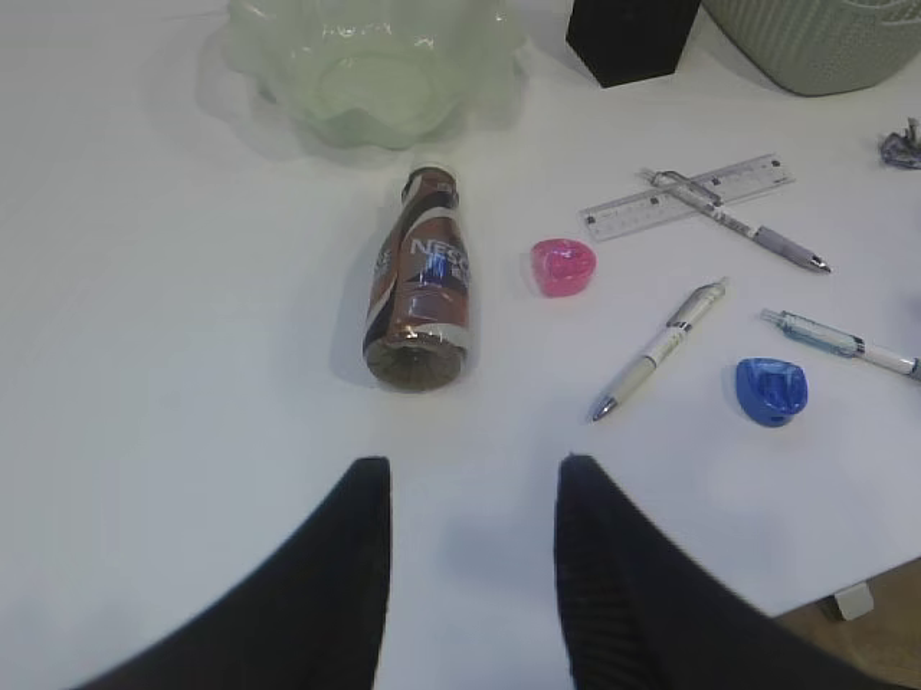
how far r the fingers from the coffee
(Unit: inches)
About 10.9 inches.
